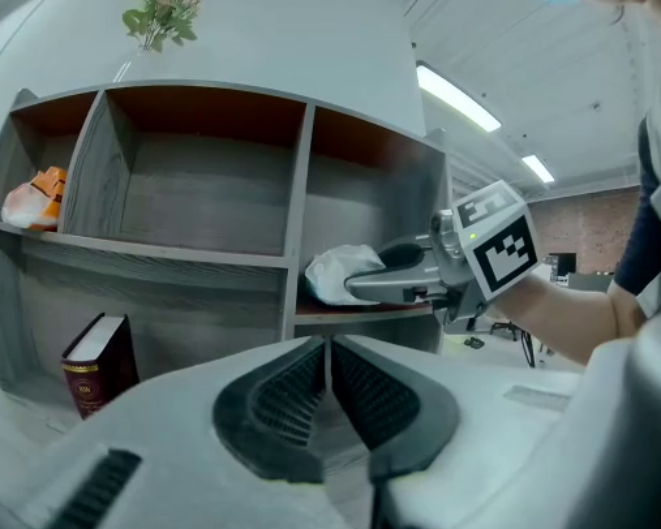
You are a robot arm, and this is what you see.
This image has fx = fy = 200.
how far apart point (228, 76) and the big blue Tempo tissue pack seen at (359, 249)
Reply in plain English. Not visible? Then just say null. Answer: null
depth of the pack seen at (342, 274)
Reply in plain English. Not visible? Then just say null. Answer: The distance between the camera and the pack seen at (342, 274) comes out to 22.7 cm.
